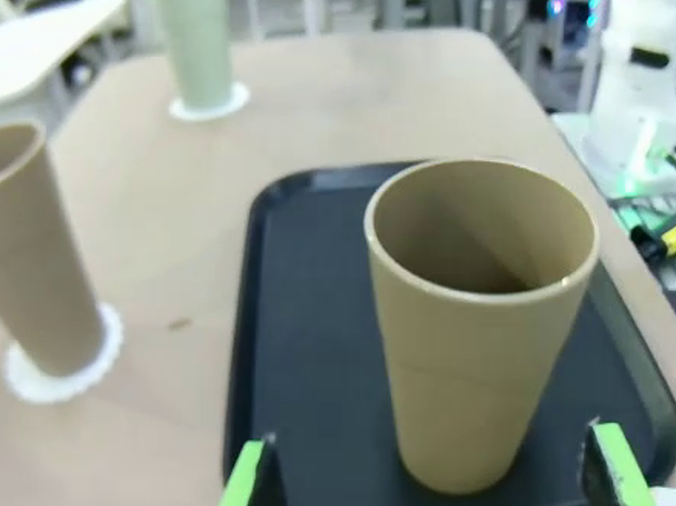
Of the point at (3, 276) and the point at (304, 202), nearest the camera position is the point at (3, 276).
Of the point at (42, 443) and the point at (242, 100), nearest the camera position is the point at (42, 443).
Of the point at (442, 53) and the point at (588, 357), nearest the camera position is the point at (588, 357).
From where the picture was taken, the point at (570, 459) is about 28 cm away.
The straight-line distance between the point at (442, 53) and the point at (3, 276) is 63 cm.
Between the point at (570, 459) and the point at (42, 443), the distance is 32 cm.
